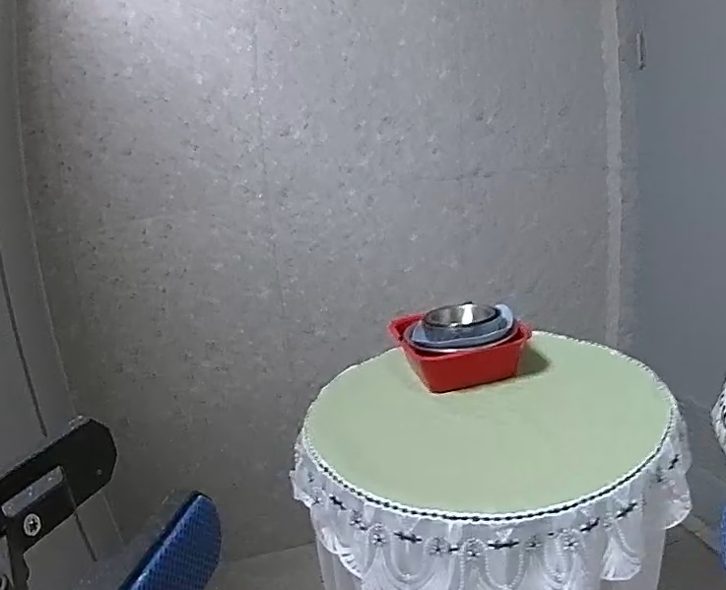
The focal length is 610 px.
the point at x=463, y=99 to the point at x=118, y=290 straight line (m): 1.1
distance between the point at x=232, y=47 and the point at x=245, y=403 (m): 1.0
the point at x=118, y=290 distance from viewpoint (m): 1.6
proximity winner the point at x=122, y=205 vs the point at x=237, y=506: point at x=122, y=205
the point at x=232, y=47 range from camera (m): 1.6
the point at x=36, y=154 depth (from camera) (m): 1.5
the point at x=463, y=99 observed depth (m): 1.7
